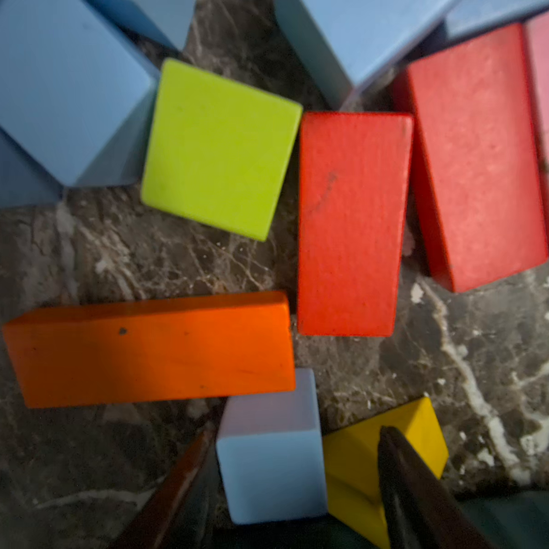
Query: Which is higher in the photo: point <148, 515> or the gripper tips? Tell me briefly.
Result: The gripper tips are higher in the photo.
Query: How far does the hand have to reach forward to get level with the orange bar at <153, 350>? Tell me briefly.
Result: That'd be 1.3 cm.
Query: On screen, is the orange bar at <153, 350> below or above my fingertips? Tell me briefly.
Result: In the shot, the orange bar at <153, 350> is above the fingertips.
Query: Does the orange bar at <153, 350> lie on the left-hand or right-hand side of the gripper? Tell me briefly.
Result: The orange bar at <153, 350>? left.
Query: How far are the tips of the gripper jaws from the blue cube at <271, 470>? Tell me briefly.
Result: Around 1.0 cm to the blue cube at <271, 470>.
